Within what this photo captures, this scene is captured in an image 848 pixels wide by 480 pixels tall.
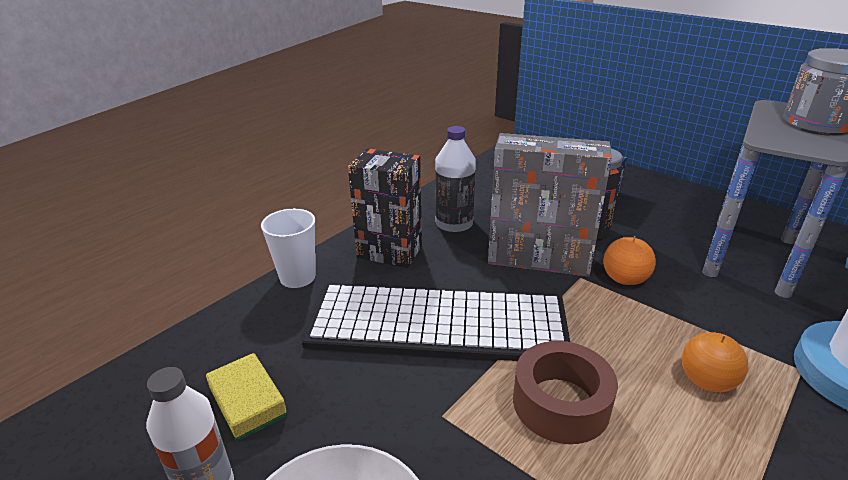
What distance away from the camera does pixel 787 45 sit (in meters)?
0.942

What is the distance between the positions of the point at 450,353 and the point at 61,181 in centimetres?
261.8

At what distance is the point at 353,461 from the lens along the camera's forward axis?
56.3cm

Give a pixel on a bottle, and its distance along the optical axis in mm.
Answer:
[455,183], 944 mm

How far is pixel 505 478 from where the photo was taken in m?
0.589

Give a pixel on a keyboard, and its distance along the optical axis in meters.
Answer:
(434,321), 0.769 meters

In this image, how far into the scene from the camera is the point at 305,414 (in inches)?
26.07

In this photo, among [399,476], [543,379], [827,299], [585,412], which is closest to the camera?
[399,476]

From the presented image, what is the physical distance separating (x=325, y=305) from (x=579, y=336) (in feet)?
1.183

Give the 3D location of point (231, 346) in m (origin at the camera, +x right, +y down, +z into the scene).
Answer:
(-0.264, 0.146, 0.760)

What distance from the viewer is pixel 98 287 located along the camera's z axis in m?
1.938

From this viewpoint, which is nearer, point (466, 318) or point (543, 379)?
point (543, 379)

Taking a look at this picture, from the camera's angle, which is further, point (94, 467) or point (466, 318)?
point (466, 318)

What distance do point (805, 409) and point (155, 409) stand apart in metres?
0.715

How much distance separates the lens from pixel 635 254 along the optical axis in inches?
32.32

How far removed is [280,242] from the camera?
0.808 metres

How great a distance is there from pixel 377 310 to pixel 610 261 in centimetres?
35.9

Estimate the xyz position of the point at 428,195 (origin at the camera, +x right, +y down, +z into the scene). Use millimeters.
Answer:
(9, -89, 1112)

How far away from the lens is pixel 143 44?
3.533 meters
